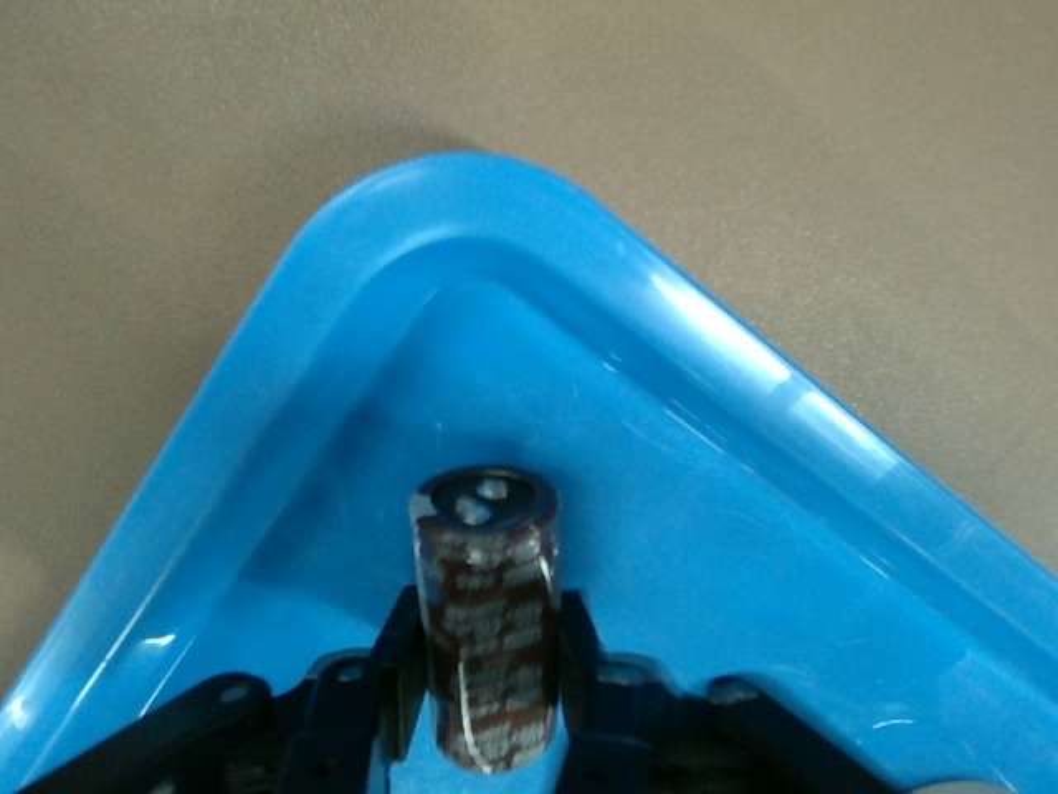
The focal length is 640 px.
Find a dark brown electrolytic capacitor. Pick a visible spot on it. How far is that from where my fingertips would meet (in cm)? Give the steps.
Where the fingertips would meet: at (494, 646), depth: about 16.4 cm
Dark brown electrolytic capacitor: at (483, 521), depth: about 12.0 cm
Ahead = object depth - fingertip depth = 12.0 - 16.4 = -4.4 cm
Right of the fingertips: about 0.1 cm
Down from the fingertips: about -4.0 cm
Total distance = sqrt(ahead^2 + right^2 + down^2) = sqrt((-4.4)^2 + 0.1^2 + (-4.0)^2) = 5.9 cm
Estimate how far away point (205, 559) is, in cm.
13.5
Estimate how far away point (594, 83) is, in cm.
12.8
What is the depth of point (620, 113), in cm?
13.0
